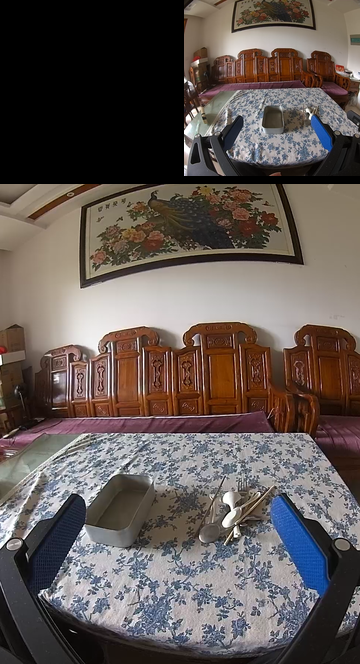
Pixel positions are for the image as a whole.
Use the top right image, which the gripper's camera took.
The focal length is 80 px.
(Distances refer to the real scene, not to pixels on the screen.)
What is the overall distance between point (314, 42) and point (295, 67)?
0.727 m

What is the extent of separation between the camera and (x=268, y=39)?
147.1 centimetres

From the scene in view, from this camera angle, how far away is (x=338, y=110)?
517 mm

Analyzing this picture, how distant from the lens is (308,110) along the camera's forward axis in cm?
54.5

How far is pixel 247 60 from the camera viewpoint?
159.0cm

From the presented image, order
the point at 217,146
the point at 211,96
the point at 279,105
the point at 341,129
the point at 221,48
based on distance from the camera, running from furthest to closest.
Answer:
1. the point at 221,48
2. the point at 211,96
3. the point at 279,105
4. the point at 341,129
5. the point at 217,146

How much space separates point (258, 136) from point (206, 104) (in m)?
0.726

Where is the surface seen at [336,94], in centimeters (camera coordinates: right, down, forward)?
(99.8, 9.8, 101.0)

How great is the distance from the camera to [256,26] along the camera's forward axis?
53.24 inches

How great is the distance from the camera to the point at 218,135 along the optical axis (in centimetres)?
6.3

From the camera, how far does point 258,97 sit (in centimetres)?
82.8

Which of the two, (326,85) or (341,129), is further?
(326,85)

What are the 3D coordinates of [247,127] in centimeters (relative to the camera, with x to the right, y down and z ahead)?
(-15.6, 24.6, 46.2)

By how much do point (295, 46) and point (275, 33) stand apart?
0.466 m

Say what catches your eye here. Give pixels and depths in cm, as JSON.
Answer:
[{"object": "grey rectangular metal tin", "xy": [273, 119], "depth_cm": 52.5}]

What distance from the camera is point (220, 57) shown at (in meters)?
1.589

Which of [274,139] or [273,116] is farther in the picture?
[273,116]

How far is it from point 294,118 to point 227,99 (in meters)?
0.709
